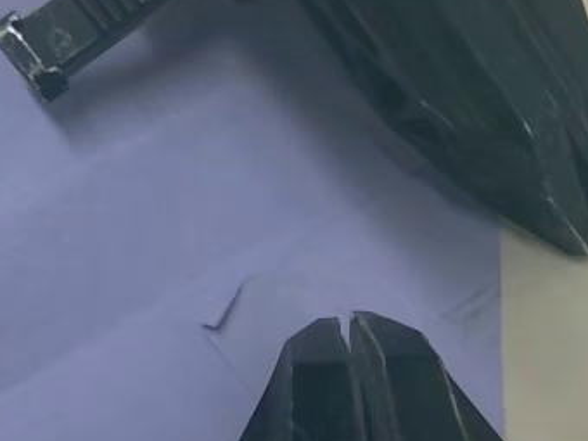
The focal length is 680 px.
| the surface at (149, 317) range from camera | 0.106 m |
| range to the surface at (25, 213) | 0.110 m |
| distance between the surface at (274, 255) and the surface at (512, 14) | 0.052 m |
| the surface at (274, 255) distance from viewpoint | 0.115 m |
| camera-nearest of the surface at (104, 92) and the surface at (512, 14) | the surface at (512, 14) |
